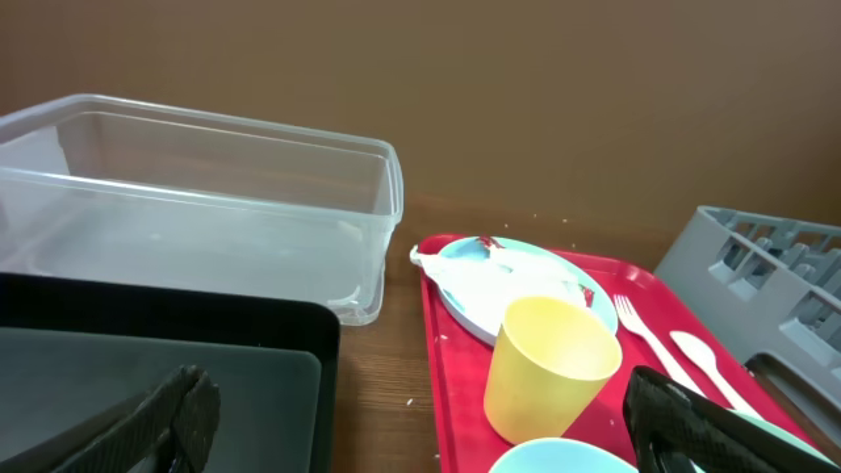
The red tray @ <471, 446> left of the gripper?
No
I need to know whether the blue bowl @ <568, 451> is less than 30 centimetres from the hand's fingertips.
Yes
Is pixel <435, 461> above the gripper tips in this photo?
No
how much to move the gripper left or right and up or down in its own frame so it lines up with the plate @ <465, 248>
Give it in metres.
Right by 0.049 metres; down by 0.148 metres
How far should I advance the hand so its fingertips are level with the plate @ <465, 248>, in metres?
About 0.351 metres
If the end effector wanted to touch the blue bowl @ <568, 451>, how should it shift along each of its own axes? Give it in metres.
Right by 0.084 metres; down by 0.142 metres; forward by 0.092 metres
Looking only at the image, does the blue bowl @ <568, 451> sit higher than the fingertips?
No
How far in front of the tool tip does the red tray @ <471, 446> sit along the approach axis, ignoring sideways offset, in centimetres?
About 12.0 centimetres
